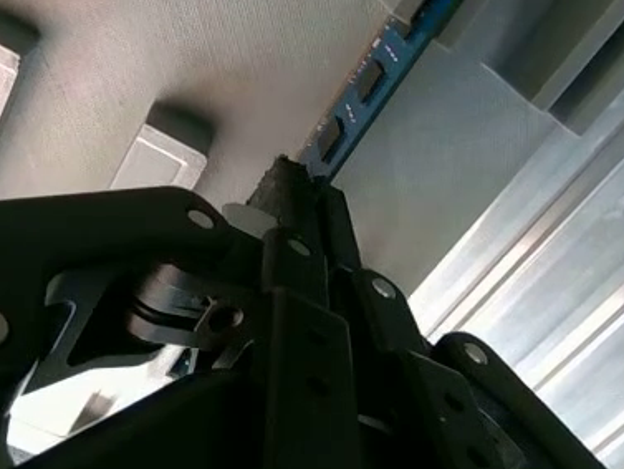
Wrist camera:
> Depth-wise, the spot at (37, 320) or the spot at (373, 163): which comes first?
the spot at (37, 320)
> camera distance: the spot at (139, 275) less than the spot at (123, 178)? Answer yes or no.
yes
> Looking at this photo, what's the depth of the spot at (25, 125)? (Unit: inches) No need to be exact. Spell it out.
six inches
